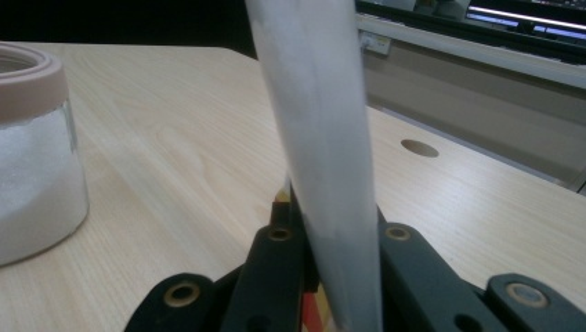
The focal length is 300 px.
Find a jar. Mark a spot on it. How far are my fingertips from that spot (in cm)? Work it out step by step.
Where the fingertips would meet: at (315, 183), depth ~ 11.2 cm
Jar: at (43, 191), depth ~ 14.6 cm
Ahead = object depth - fingertip depth = 14.6 - 11.2 = 3.4 cm
Right of the fingertips ~ -13.1 cm
Down from the fingertips ~ 0.6 cm
Total distance = sqrt(ahead**2 + right**2 + down**2) = sqrt(3.4**2 + (-13.1)**2 + 0.6**2) = 13.5 cm
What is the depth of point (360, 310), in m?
0.065
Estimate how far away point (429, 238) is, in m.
0.232
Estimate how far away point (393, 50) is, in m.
1.509
